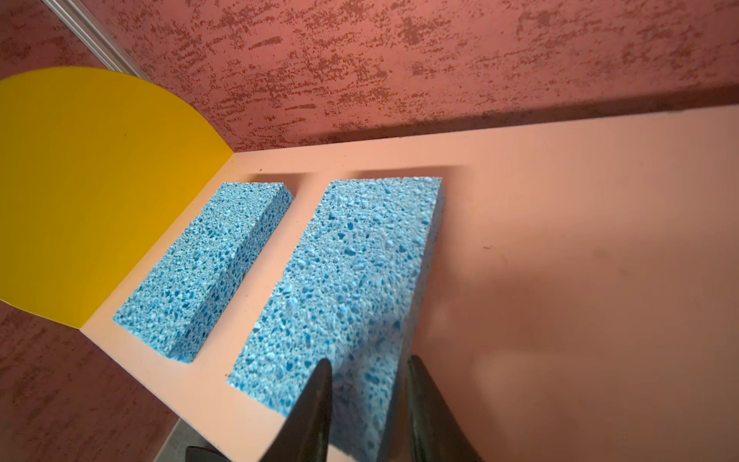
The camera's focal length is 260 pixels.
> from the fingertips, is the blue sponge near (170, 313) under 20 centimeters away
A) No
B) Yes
B
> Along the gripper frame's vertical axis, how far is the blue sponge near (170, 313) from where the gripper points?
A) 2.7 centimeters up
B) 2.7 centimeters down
B
